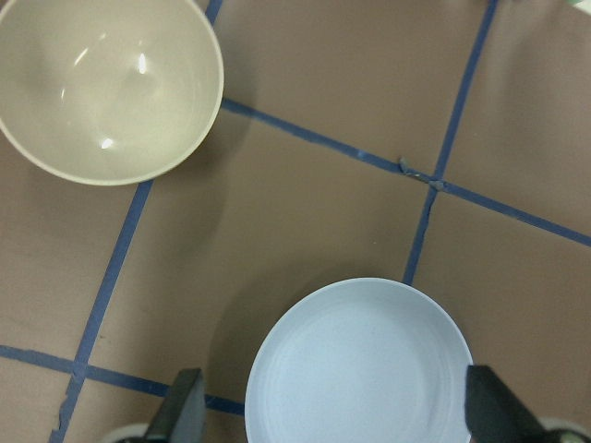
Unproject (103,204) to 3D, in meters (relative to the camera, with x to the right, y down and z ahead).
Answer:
(-0.167, -0.014, 0.364)

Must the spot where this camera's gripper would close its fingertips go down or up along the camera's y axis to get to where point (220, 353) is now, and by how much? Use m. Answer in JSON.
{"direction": "down", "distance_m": 0.057}

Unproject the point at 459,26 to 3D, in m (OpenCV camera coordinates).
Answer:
(0.170, -0.207, 0.454)

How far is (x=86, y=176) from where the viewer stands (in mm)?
346

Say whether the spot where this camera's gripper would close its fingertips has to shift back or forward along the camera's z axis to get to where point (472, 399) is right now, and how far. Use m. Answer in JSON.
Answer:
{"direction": "back", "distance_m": 0.020}

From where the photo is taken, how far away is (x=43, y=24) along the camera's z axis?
32.3 cm

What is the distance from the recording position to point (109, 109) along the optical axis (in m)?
0.370

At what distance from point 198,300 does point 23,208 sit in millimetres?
162

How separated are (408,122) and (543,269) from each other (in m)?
0.208

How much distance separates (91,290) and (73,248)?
0.038 m

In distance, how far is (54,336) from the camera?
34.6 cm

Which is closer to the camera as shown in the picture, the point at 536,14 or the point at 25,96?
the point at 25,96

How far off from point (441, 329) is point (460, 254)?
82 millimetres

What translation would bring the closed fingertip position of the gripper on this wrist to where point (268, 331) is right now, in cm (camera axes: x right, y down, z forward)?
(-4.0, 4.1, 22.1)

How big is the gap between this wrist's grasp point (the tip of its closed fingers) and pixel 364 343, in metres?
0.248

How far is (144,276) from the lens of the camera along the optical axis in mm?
365

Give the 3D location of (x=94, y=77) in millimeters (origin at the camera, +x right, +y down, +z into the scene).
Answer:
(-176, -123, 365)

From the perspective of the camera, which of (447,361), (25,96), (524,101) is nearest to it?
(25,96)

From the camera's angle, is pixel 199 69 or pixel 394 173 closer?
pixel 199 69

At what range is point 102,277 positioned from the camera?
35.8 cm

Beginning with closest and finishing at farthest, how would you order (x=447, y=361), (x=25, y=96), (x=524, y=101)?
(x=25, y=96) < (x=447, y=361) < (x=524, y=101)

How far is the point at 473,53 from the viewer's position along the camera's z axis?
45.4 cm

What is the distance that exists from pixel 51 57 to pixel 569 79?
0.519m

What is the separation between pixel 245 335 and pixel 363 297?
111 mm

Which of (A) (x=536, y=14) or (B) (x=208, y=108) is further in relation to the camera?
(A) (x=536, y=14)

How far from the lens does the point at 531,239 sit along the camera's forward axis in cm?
44.5

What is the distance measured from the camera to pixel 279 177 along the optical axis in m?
0.398
